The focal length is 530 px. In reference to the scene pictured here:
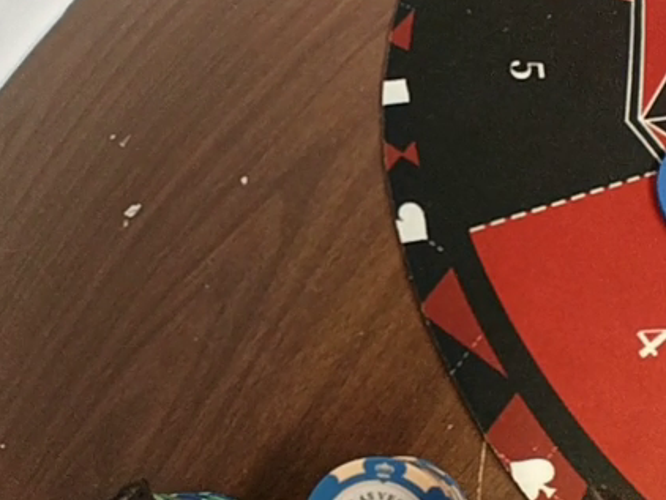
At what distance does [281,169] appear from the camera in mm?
211

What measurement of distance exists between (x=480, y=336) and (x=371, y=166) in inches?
3.02

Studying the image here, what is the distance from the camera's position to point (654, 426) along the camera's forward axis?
0.458 feet

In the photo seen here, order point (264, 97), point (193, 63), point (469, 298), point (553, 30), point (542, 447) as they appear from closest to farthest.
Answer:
point (542, 447) < point (469, 298) < point (553, 30) < point (264, 97) < point (193, 63)

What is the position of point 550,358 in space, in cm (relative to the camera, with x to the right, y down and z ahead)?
(6.9, 3.5, 15.7)

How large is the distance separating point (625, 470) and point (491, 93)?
145 millimetres

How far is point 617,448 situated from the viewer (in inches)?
5.55

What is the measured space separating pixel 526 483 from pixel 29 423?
8.03 inches

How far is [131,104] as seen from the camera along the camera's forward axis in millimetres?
250

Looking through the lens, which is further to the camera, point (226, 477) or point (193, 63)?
point (193, 63)

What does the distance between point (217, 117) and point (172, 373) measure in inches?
4.44

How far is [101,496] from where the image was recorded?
0.18 m

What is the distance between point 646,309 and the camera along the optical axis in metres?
0.15

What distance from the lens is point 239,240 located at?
0.20 meters

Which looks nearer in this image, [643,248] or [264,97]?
[643,248]

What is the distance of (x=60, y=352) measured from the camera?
8.30 inches

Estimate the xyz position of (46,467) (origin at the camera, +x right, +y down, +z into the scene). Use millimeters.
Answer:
(-124, 93, 194)

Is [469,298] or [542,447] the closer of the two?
[542,447]

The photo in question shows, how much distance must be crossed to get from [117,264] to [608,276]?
193 millimetres

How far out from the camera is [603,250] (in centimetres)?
16.3

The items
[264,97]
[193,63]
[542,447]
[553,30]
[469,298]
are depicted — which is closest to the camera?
[542,447]

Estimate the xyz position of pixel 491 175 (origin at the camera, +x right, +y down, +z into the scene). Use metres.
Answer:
(0.057, -0.027, 0.183)

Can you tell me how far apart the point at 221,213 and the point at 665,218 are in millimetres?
168
